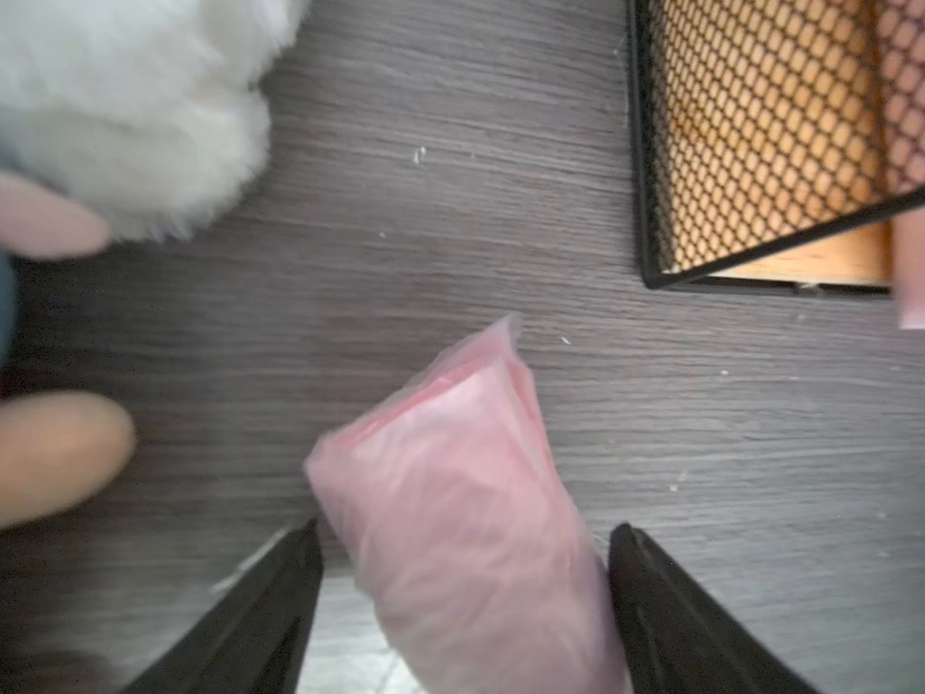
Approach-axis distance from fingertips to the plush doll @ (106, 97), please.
0.5 inches
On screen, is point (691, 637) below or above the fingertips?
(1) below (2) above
1
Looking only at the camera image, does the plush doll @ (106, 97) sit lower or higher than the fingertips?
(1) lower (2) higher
2
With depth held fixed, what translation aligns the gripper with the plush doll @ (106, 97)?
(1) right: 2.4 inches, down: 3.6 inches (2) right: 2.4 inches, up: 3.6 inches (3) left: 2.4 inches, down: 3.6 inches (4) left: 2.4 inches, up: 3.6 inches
4
